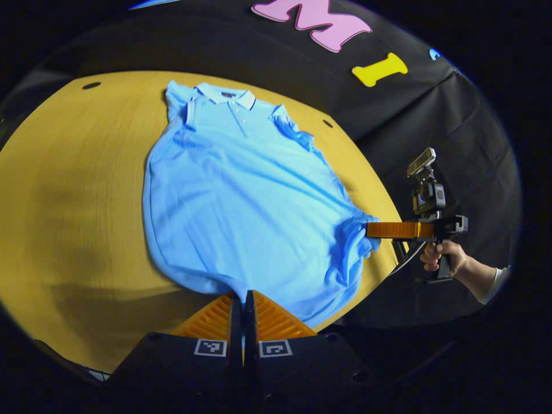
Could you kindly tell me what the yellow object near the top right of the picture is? It is a yellow letter I on the dark backdrop.
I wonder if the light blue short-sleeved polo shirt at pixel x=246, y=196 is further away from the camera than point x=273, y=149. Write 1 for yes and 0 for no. 0
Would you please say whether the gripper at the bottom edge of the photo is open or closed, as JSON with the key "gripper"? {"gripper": "closed"}
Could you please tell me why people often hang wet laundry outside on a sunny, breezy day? The sun's warmth and the moving air help the water evaporate, so the laundry dries faster.
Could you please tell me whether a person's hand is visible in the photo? Yes, it is.
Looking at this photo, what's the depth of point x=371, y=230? About 297 mm
